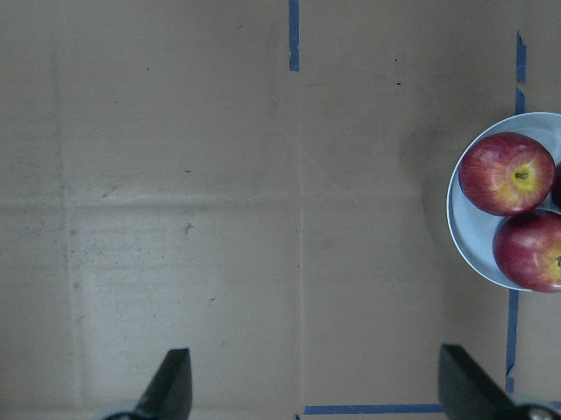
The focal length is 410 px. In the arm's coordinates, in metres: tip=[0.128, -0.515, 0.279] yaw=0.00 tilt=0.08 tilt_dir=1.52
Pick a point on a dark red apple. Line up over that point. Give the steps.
Dark red apple: at (507, 170)
Going straight down, the gripper lands at: (295, 258)
Error right in the image ≈ 0.189 m
Error up in the image ≈ 0.084 m
Image right, in the arm's axes = (cos(yaw), sin(yaw)) = (cos(0.00), sin(0.00)) = (1.000, 0.000)
Image up, in the arm's axes = (-sin(yaw), cos(yaw)) = (0.000, 1.000)
Move = error right × image right + error up × image up = 0.189 × (1.000, 0.000) + 0.084 × (0.000, 1.000) = (0.189, 0.084) m
Goal = tip + move = (0.128, -0.515) + (0.189, 0.084) = (0.317, -0.431) m
Length of the move = √(0.189² + 0.084²) = 0.207 m
Lined up to begin with (within 0.02 m)? 0.207 ≥ 0.02, so no
